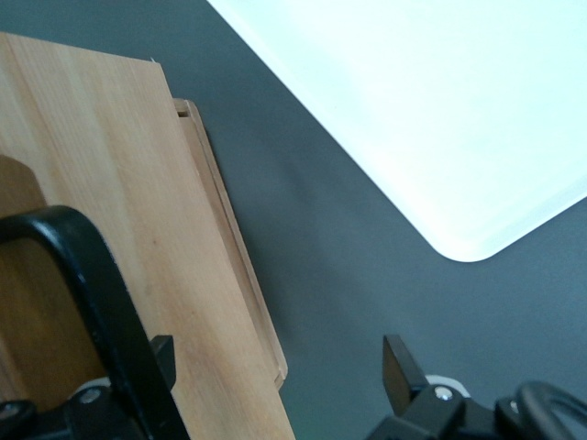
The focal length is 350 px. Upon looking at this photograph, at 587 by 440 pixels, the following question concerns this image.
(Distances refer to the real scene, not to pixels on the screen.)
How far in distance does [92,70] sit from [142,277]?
0.340ft

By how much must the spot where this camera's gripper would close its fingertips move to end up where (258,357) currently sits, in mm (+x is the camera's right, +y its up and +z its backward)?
(-15, -34, -69)

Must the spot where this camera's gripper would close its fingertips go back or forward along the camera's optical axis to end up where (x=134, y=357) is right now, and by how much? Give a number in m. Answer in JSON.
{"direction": "back", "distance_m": 0.052}

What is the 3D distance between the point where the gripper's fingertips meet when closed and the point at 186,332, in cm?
5.3

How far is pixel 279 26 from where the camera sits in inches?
12.64

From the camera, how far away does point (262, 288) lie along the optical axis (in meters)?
0.416

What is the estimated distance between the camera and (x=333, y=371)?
0.413 meters

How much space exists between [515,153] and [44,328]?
1.051 ft

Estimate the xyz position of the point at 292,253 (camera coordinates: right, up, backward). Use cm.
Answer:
(-0.6, -3.6, -38.7)

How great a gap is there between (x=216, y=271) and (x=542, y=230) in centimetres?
26.4

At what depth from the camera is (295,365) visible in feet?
1.415

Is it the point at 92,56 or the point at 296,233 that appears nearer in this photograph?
the point at 92,56

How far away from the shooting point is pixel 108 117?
0.172 metres

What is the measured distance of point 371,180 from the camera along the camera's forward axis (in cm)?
33.1

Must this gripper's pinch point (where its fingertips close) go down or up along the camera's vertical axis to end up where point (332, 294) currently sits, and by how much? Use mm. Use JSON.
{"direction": "down", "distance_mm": 27}

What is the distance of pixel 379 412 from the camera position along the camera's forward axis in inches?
15.94

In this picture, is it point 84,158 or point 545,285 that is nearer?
point 84,158

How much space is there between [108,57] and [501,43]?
0.885 feet

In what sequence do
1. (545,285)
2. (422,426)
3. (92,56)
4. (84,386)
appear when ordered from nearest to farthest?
(422,426) < (84,386) < (92,56) < (545,285)

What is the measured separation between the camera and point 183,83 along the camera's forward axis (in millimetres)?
376

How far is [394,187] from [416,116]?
0.209 ft

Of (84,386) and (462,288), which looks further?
(462,288)

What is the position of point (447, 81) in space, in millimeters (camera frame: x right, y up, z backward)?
(121, 113, -284)

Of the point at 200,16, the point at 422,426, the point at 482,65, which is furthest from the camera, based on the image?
the point at 200,16

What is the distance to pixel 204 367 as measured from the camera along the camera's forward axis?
0.184 m

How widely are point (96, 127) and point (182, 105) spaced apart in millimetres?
212

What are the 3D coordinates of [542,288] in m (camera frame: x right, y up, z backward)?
(0.212, -0.059, -0.303)
